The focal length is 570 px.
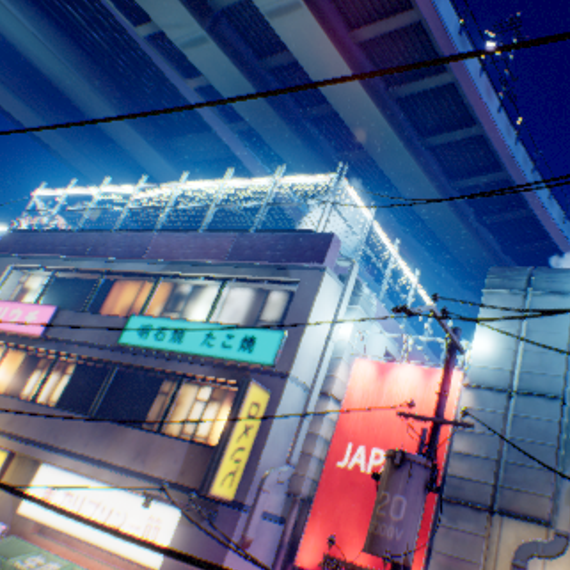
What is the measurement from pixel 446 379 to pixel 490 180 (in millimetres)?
21078

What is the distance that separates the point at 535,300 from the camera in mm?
12968

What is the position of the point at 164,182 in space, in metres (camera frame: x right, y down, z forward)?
(-8.34, -7.51, 41.83)

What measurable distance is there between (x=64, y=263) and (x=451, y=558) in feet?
54.0

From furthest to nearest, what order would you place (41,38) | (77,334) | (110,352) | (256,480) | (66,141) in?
(66,141)
(41,38)
(77,334)
(110,352)
(256,480)

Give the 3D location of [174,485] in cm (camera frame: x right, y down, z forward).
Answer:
(-246, 465, 1425)

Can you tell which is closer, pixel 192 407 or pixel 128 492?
pixel 128 492

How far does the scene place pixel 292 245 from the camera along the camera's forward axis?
16.2 meters

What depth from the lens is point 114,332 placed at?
721 inches

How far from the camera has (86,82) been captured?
112ft

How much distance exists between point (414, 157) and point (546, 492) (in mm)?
19885

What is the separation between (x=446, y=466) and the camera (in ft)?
41.3

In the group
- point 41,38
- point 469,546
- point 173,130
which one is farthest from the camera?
point 173,130

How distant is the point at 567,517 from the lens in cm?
1087

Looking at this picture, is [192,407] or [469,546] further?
[192,407]

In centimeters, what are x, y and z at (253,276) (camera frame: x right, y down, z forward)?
(-81, -31, 1642)

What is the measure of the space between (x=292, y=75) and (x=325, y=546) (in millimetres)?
21583

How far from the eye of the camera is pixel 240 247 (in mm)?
17261

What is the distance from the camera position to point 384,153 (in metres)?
28.0

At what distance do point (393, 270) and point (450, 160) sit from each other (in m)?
15.2

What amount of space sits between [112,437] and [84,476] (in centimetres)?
118

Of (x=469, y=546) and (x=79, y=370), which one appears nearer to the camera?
(x=469, y=546)

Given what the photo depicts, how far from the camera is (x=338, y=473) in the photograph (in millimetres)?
13880
